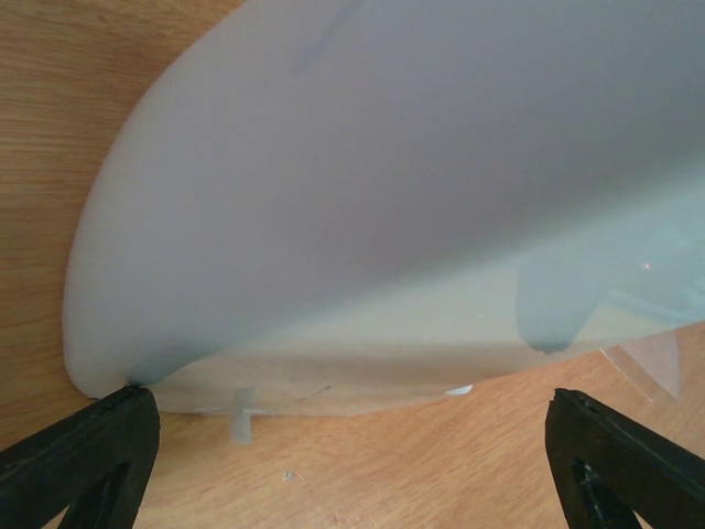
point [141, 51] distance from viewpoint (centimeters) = 16
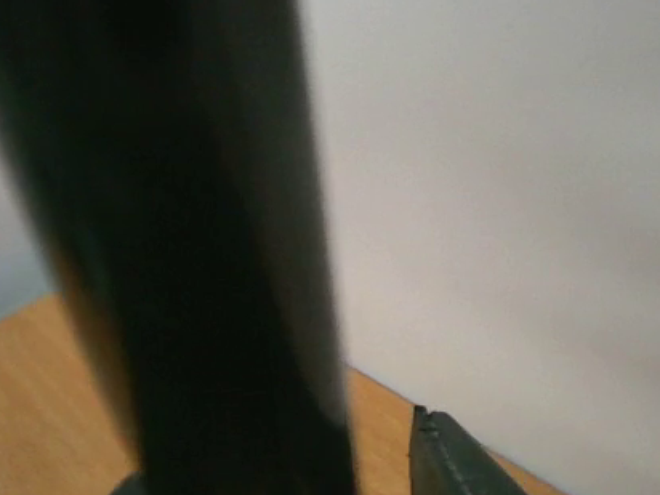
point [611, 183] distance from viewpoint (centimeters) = 28
